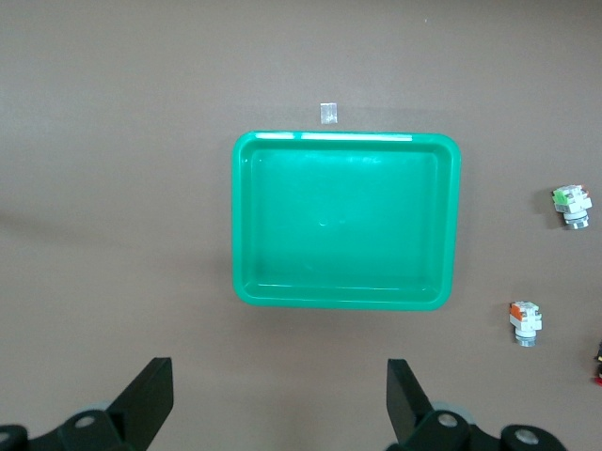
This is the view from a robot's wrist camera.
The green tray at column 345, row 222 — how wide is it in reality? Report lengths in millimetres. Leave out the unit. Answer: 336
Could you estimate how far the green tray at column 345, row 222 is from the camera? Report lengths in millimetres. Leave out the unit. Answer: 573
Tell me the distance between the camera and the whitish buttons at column 525, row 321. Report lengths in millimetres. Leave out the unit. Answer: 553
